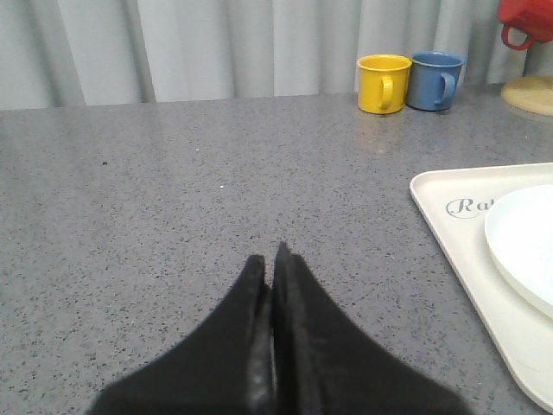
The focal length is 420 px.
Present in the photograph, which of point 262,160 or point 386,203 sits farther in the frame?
point 262,160

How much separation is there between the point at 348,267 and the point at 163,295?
0.150 m

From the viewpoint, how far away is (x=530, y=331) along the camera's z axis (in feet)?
0.951

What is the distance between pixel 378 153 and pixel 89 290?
0.351 meters

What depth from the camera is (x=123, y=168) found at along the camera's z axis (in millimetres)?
516

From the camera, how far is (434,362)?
0.901 feet

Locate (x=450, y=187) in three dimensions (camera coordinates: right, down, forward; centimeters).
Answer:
(18.1, -0.1, 44.4)

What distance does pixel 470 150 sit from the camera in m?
0.518

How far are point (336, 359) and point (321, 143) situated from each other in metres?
0.492

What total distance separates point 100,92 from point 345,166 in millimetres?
437

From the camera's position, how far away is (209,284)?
341 mm

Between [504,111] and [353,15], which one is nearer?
[504,111]

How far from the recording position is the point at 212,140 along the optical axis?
22.51 inches

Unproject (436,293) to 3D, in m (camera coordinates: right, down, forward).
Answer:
(0.121, 0.080, 0.324)

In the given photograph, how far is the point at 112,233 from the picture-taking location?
0.404 m

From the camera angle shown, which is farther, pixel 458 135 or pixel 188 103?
pixel 188 103

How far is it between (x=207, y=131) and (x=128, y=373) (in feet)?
1.260

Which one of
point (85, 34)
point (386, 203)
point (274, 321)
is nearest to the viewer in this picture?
point (274, 321)

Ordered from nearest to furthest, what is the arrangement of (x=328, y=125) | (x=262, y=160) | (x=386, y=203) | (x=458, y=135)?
(x=386, y=203) < (x=262, y=160) < (x=458, y=135) < (x=328, y=125)

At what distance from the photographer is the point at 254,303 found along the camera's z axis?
90 millimetres

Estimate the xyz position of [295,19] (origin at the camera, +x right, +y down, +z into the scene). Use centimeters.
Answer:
(2.7, -26.0, 65.6)

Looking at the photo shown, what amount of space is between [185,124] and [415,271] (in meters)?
0.404

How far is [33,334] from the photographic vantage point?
0.308 metres
